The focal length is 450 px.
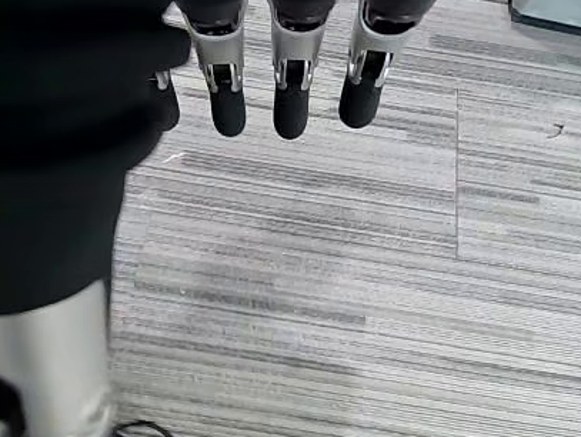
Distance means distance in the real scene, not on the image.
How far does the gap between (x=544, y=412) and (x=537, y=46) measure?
607mm

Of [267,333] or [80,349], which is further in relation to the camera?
[267,333]

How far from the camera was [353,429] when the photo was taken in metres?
0.545

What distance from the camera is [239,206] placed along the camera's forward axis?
65.3 cm

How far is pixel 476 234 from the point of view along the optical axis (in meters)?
0.665

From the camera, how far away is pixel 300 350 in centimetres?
57.4

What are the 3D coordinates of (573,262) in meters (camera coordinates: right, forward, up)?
(0.398, 0.668, -0.062)

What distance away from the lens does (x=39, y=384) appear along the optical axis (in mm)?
64

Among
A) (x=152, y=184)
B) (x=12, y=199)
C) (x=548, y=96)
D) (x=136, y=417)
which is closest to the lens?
(x=12, y=199)

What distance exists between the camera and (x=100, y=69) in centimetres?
5.2

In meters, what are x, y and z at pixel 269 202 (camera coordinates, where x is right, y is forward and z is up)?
(-0.032, 0.660, 0.024)

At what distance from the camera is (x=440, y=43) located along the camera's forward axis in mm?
813

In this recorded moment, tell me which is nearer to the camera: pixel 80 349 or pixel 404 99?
pixel 80 349

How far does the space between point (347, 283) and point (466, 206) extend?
21.8cm

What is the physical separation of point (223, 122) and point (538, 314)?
0.593m

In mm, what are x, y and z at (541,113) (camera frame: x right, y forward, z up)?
(406, 772, 170)

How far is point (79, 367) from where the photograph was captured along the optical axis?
0.068 metres

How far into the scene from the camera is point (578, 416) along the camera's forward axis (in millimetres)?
585

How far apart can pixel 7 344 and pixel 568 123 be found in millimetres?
879

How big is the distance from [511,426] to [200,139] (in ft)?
1.871

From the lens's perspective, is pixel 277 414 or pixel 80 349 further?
pixel 277 414

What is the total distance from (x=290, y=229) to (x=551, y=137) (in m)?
0.452

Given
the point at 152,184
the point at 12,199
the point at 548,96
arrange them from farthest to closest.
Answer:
the point at 548,96 > the point at 152,184 > the point at 12,199
